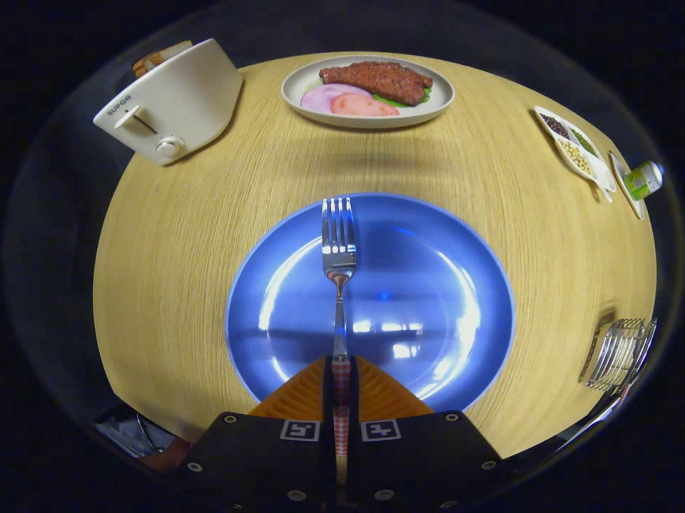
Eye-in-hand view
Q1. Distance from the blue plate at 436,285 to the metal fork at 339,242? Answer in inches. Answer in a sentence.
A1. The distance separating the metal fork at 339,242 and the blue plate at 436,285 is roughly 3.2 inches.

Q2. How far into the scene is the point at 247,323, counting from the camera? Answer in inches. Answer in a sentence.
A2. The distance from the camera to the point at 247,323 is 6.2 inches.

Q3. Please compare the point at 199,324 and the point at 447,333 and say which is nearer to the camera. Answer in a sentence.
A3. Between the point at 199,324 and the point at 447,333, the one more in the foreground is the point at 447,333.

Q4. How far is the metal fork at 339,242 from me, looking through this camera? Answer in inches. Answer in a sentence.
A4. Looking through the camera, the metal fork at 339,242 is about 6.3 inches away.

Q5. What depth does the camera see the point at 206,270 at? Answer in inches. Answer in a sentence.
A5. In this image, the depth of the point at 206,270 is roughly 7.7 inches.

